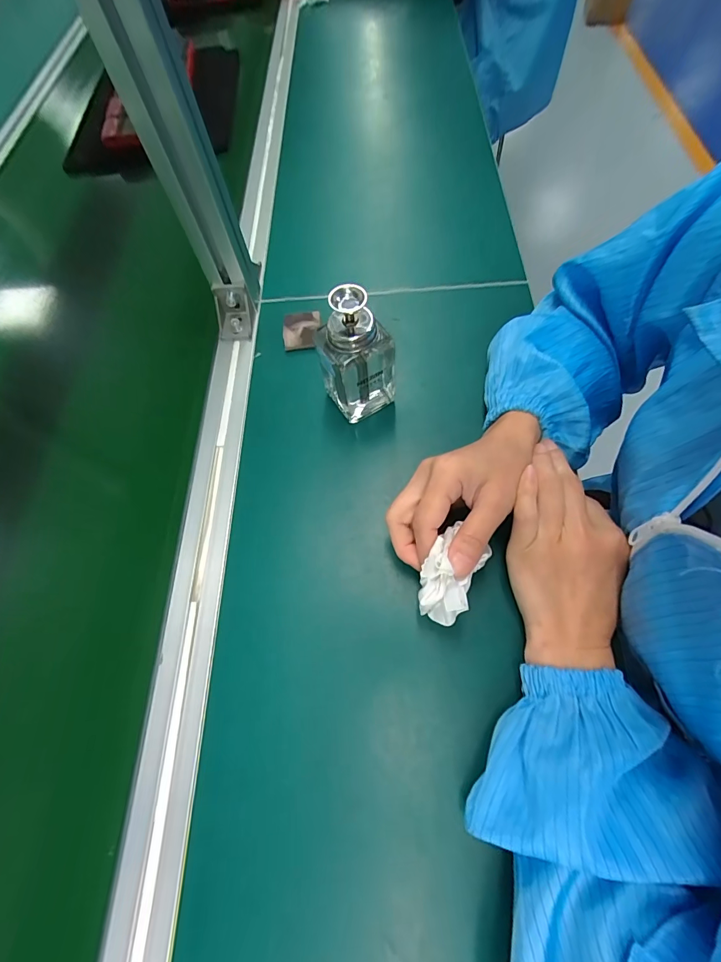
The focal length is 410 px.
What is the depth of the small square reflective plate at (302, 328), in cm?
44.1
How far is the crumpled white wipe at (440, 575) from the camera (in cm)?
27.6
